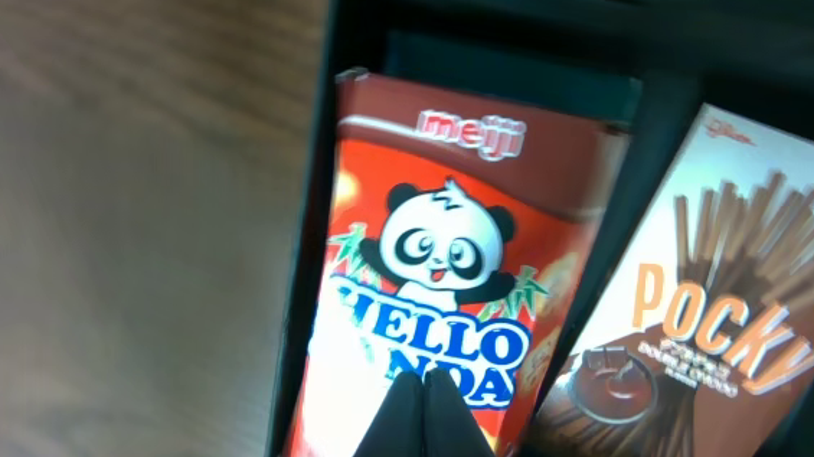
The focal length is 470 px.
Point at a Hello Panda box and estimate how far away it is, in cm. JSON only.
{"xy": [476, 176], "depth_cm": 11.6}
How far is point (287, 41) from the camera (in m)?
0.21
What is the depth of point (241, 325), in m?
0.25
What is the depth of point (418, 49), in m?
0.14
